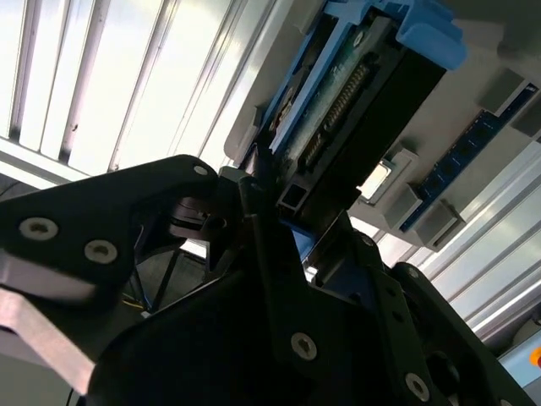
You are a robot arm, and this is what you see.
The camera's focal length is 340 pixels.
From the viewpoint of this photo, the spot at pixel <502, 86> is 22.6 cm away.
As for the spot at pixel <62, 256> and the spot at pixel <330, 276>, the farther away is the spot at pixel <330, 276>.
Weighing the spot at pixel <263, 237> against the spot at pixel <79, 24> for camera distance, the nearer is the spot at pixel <263, 237>.
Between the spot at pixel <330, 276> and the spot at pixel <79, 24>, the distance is 24.0 cm.
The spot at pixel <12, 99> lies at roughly 25.6 cm from the camera.
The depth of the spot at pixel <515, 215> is 30.1 cm.
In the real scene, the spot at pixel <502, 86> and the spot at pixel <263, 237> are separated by 22.8 cm, point to point.
